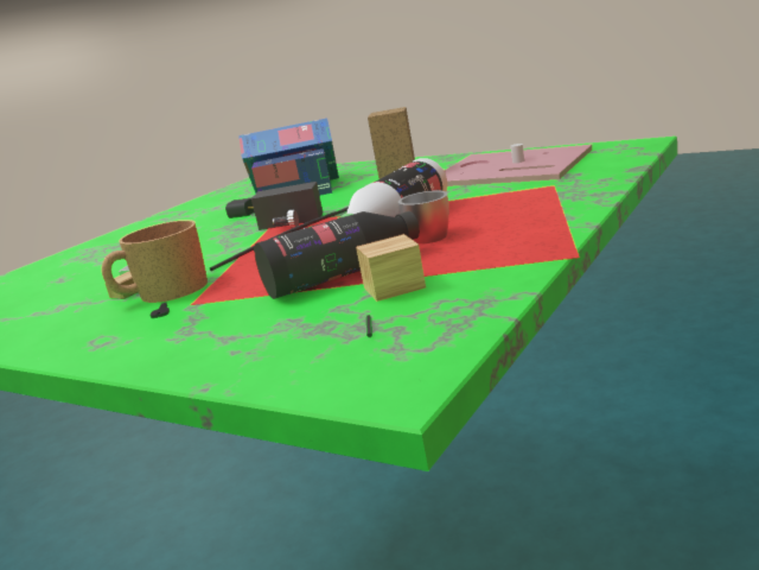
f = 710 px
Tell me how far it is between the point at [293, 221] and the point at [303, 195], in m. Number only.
0.042
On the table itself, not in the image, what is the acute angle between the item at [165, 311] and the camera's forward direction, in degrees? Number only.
1
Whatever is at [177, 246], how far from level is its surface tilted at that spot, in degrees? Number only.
88
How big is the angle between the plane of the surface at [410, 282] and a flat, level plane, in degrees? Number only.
90
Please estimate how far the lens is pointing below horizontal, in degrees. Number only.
19
